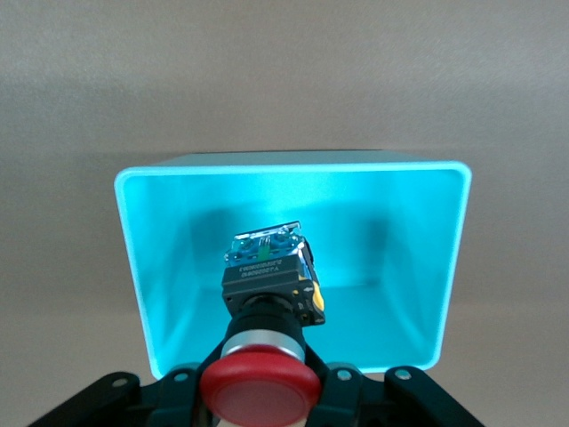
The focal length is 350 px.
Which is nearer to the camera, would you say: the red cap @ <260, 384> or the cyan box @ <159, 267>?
It looks like the red cap is nearer.
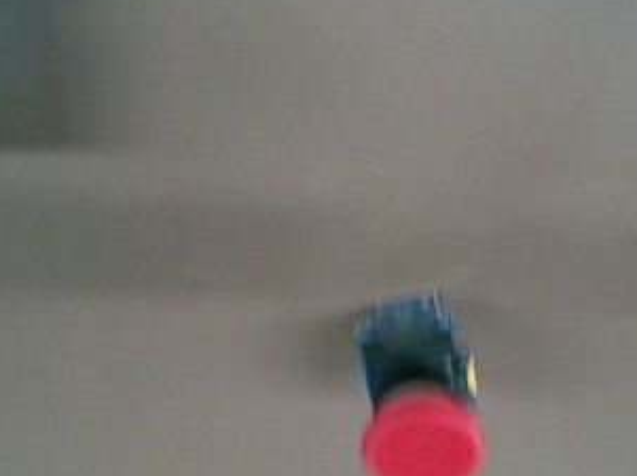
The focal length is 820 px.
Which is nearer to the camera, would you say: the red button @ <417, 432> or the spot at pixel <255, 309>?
It looks like the red button @ <417, 432> is nearer.
